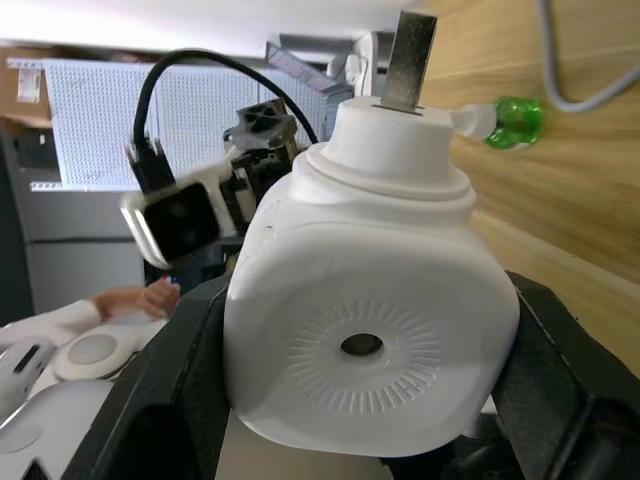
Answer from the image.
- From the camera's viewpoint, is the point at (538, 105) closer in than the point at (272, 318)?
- no
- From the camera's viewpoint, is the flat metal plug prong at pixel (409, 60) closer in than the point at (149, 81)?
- yes
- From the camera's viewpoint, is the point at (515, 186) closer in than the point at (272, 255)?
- no
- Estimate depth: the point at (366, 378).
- 3.2 inches
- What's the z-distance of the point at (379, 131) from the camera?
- 2.6 inches
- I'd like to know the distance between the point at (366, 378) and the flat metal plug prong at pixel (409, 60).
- 2.5 inches
